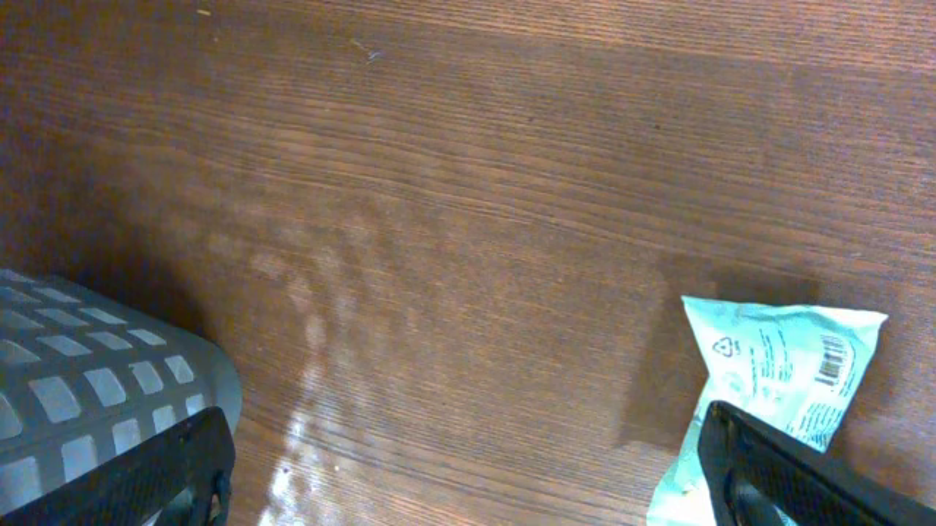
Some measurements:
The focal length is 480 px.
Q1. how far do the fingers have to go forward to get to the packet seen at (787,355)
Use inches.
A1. 3.9in

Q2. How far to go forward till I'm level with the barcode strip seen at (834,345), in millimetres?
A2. 101mm

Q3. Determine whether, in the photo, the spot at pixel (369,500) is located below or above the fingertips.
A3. below

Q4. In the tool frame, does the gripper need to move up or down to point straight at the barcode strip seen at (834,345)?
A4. down

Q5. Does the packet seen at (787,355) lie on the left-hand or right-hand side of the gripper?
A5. right

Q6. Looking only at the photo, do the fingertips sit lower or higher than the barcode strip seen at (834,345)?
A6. lower

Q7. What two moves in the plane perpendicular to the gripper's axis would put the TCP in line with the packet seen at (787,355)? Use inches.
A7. right by 5.5in and down by 2.2in

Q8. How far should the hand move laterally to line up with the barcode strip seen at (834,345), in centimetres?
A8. right by 16.3cm

